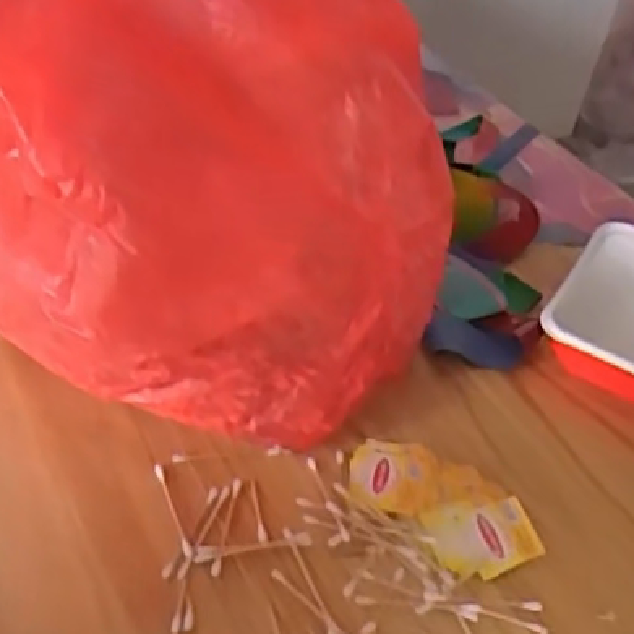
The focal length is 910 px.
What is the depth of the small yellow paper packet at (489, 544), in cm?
57.0
